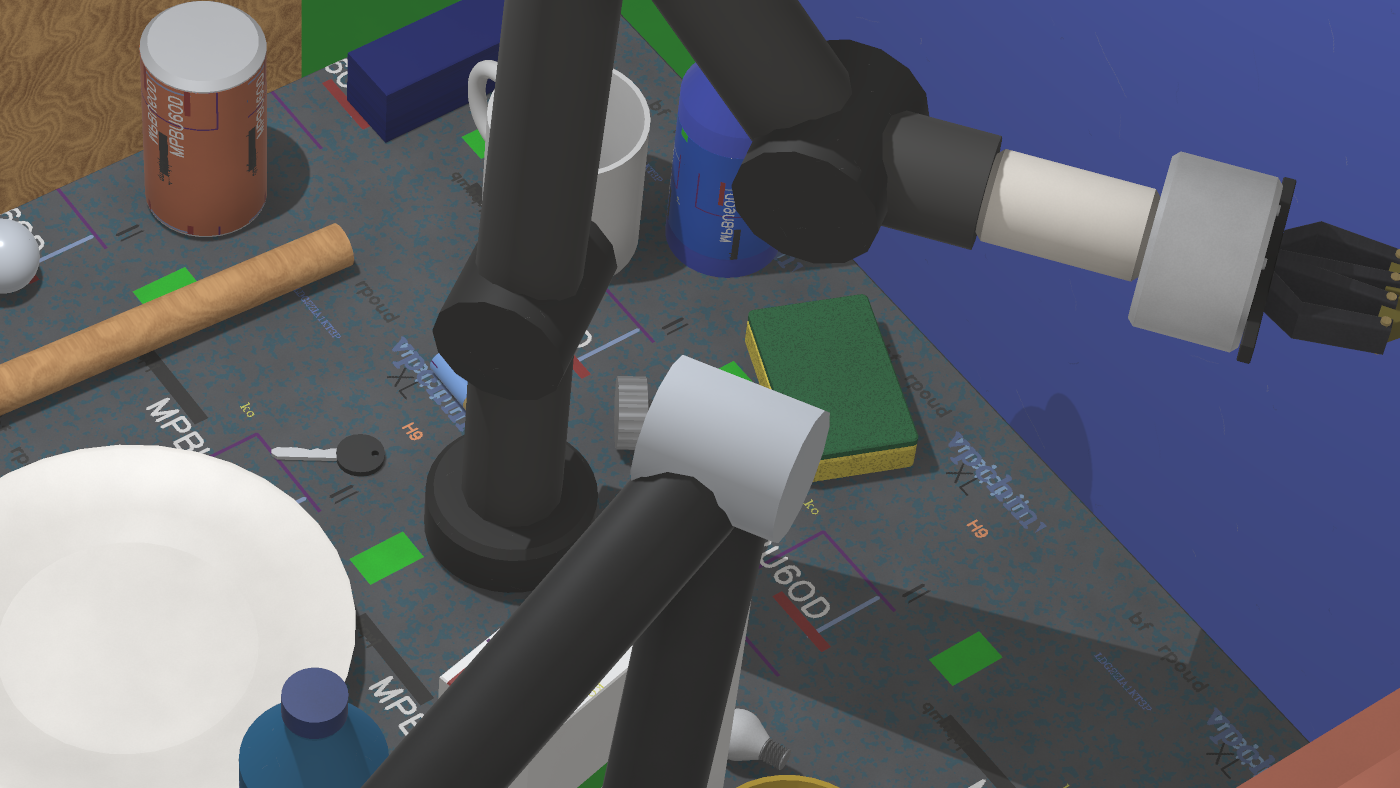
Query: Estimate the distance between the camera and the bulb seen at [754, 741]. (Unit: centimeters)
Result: approximately 201cm
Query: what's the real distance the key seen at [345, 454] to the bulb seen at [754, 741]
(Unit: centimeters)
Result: approximately 28cm
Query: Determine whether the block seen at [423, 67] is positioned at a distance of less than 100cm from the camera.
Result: nope
